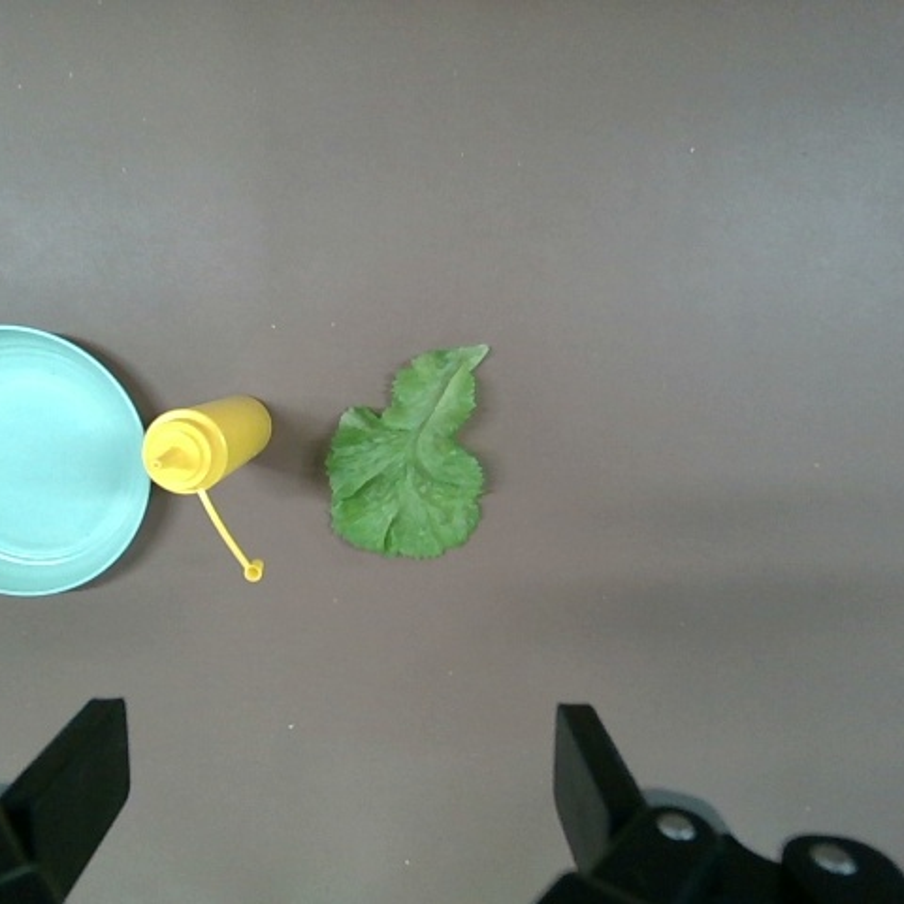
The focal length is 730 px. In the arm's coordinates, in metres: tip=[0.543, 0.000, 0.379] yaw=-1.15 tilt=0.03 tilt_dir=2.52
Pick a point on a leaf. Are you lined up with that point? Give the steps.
Leaf: pixel (405, 484)
Where the gripper would land: (392, 468)
Gap right in the image ≈ 0.010 m
Gap up in the image ≈ -0.012 m
Image right, in the arm's axes = (cos(yaw), sin(yaw)) = (cos(-1.15), sin(-1.15)) = (0.408, -0.913)
Image up, in the arm's axes = (-sin(yaw), cos(yaw)) = (0.913, 0.408)
Move = gap right × image right + gap up × image up = 0.010 × (0.408, -0.913) + (-0.012) × (0.913, 0.408) = (-0.007, -0.014) m
Target = tip + move = (0.543, 0.000) + (-0.007, -0.014) = (0.536, -0.014) m
Distance to move = √((-0.007)² + (-0.014)²) = 0.016 m
Lined up (within 0.02 m)? 0.016 < 0.02, so yes
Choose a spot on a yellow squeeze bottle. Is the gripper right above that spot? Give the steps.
Yellow squeeze bottle: pixel (200, 443)
Where the gripper would land: (392, 468)
Gap right in the image ≈ -0.098 m
Gap up in the image ≈ 0.036 m
Image right, in the arm's axes = (cos(yaw), sin(yaw)) = (cos(-1.15), sin(-1.15)) = (0.408, -0.913)
Image up, in the arm's axes = (-sin(yaw), cos(yaw)) = (0.913, 0.408)
Move = gap right × image right + gap up × image up = -0.098 × (0.408, -0.913) + 0.036 × (0.913, 0.408) = (-0.007, 0.104) m
Target = tip + move = (0.543, 0.000) + (-0.007, 0.104) = (0.536, 0.104) m
Distance to move = √((-0.007)² + 0.104²) = 0.104 m
Lined up (within 0.02 m)? 0.104 ≥ 0.02, so no
